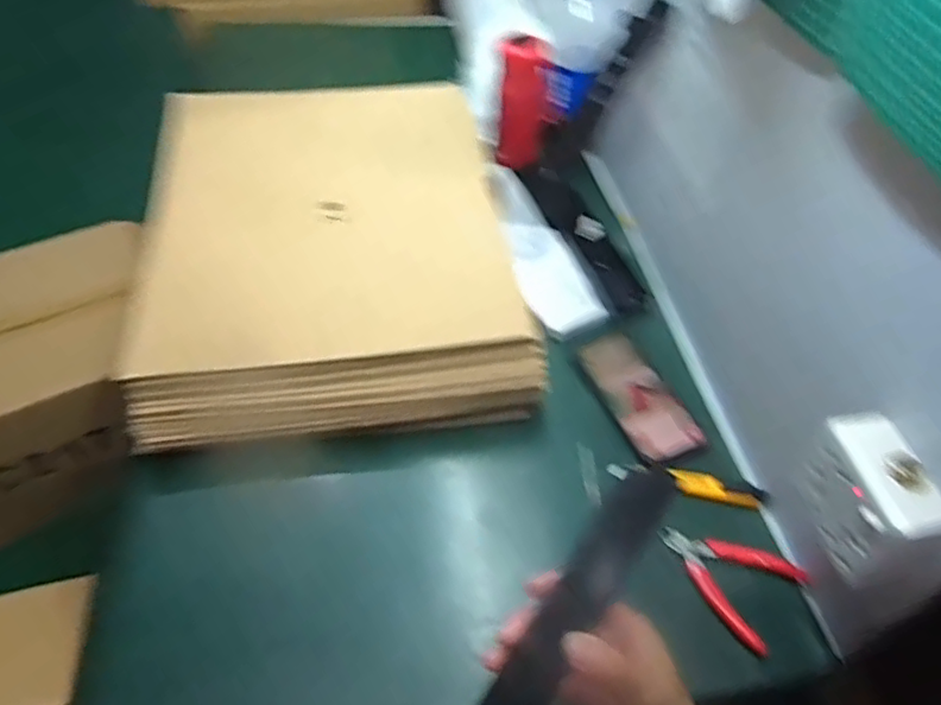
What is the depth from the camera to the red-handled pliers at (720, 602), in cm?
61.9
